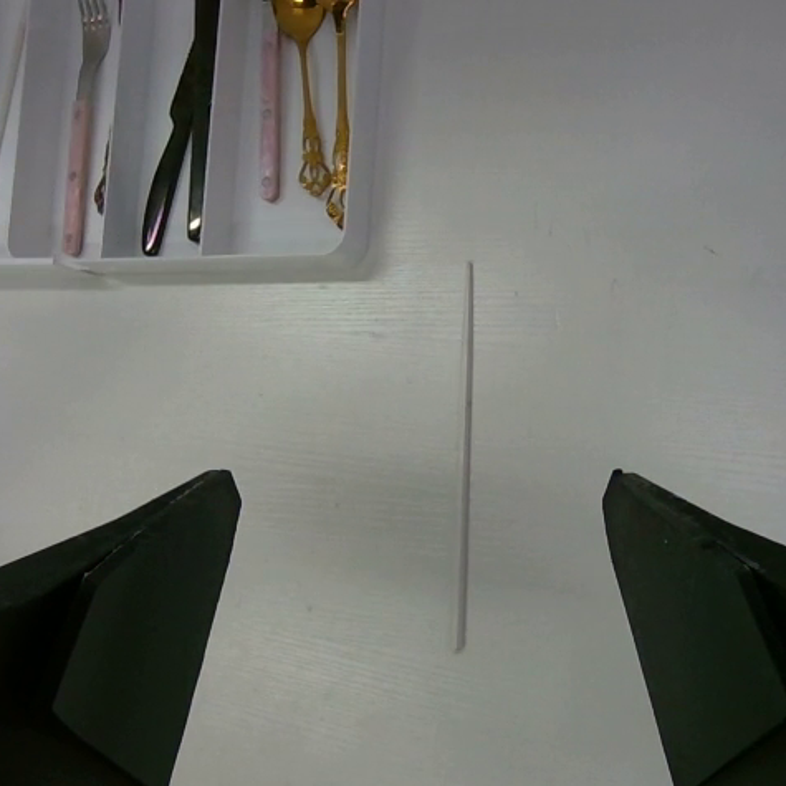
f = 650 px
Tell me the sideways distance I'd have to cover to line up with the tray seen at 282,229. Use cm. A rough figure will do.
Approximately 9 cm to the left.
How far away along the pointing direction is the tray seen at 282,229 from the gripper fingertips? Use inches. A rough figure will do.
11 in or so.
